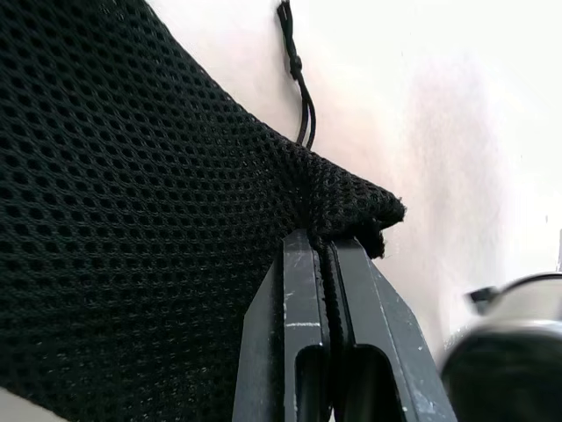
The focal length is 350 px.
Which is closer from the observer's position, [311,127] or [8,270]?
[8,270]

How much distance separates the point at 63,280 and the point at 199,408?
0.044m

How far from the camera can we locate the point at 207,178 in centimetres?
9.9

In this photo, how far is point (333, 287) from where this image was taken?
68mm

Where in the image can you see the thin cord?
[299,78]

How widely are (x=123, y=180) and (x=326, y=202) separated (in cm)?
5.1

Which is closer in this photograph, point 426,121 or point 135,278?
point 135,278

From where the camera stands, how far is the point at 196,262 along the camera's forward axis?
9.4 cm

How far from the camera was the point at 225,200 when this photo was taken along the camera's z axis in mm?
102

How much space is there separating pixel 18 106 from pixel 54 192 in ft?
0.069

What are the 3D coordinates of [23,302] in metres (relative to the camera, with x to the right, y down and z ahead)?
(-0.052, 0.018, 0.069)

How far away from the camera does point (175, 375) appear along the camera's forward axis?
83mm

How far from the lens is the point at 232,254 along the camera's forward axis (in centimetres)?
10.1

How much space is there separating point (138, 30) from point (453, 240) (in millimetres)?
253

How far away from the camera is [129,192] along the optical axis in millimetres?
87

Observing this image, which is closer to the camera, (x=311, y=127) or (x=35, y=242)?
(x=35, y=242)

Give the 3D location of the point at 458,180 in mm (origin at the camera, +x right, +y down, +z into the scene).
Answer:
(137, -25, 266)

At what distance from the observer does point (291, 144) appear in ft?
0.368
